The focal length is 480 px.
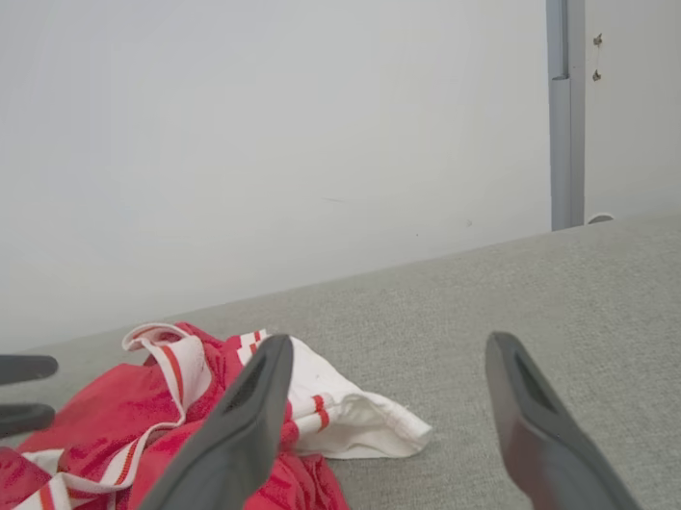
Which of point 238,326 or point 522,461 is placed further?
point 238,326

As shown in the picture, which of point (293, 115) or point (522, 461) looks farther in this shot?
point (293, 115)

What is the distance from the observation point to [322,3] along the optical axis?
44.7 cm

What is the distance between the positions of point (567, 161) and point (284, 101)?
34.7cm

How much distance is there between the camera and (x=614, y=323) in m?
0.26

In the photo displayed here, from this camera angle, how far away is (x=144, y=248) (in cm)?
53.8

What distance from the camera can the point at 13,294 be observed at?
21.94 inches

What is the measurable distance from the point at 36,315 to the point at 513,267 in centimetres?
53.3

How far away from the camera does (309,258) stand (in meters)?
0.55

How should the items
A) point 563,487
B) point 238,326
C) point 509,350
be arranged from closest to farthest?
point 563,487, point 509,350, point 238,326

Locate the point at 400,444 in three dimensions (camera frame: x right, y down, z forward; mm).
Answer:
(27, 85, 211)

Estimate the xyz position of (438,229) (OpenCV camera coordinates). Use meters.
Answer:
(0.111, -0.029, 0.535)

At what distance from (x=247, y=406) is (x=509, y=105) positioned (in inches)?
19.03

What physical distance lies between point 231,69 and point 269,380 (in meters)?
0.44

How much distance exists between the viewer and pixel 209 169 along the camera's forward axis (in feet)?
1.66

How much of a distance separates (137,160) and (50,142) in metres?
0.08

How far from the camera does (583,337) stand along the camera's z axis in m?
0.25

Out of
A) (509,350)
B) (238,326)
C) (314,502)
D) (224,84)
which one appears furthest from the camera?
(224,84)

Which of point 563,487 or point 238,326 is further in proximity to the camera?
point 238,326

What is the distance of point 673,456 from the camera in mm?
183

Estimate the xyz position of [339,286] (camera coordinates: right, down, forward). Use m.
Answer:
(-0.001, 0.025, 0.375)

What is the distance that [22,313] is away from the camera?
56.7 centimetres

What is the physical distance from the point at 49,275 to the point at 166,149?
20.3 cm
